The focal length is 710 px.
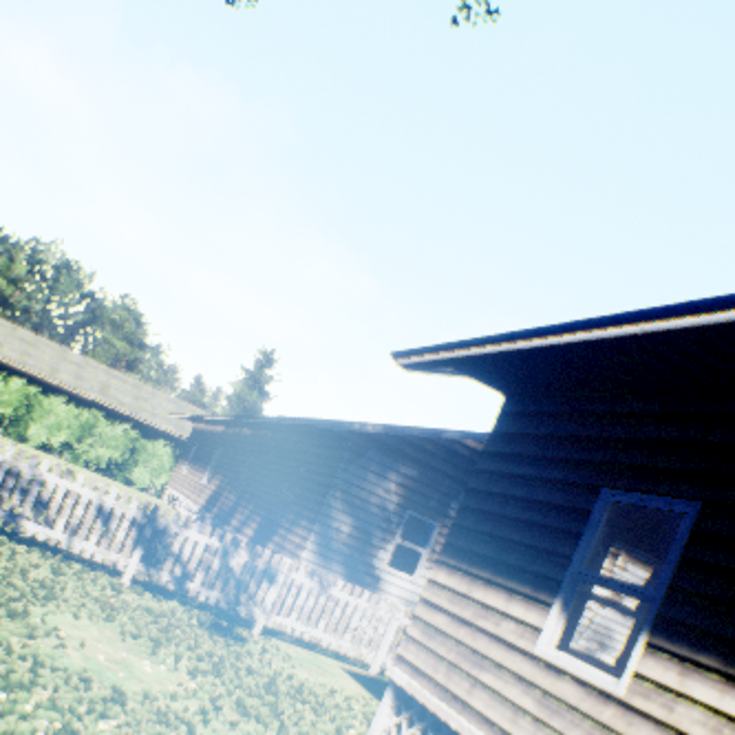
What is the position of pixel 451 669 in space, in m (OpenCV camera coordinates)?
(0.87, 3.13, 7.02)

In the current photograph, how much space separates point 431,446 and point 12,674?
43.6 ft

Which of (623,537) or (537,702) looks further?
(623,537)

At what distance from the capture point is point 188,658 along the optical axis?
26.2 ft

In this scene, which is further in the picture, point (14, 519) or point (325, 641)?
point (325, 641)

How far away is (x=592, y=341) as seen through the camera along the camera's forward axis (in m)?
5.76

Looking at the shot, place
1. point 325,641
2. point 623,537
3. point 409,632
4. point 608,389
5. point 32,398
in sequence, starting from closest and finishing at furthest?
point 608,389
point 409,632
point 623,537
point 325,641
point 32,398

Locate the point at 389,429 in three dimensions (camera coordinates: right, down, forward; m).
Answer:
(0.46, 1.54, 16.64)

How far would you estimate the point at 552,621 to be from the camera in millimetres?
6271

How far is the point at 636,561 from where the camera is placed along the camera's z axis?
66.0ft

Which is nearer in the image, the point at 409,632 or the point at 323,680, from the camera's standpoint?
the point at 409,632

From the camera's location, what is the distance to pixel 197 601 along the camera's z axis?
12281mm

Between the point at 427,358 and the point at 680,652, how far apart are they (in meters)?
3.94

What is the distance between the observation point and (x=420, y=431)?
55.7 ft

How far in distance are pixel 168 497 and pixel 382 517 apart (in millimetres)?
19343

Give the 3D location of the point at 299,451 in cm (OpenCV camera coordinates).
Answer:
(-194, 243, 1957)

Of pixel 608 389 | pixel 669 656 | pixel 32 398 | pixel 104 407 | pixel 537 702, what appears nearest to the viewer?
pixel 669 656

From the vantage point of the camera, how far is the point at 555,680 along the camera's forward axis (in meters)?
5.88

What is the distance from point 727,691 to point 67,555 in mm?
9690

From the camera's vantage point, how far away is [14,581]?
798 centimetres

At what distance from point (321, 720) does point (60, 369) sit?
34.2 meters

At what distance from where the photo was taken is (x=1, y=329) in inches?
1518

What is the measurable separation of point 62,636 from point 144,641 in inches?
54.6
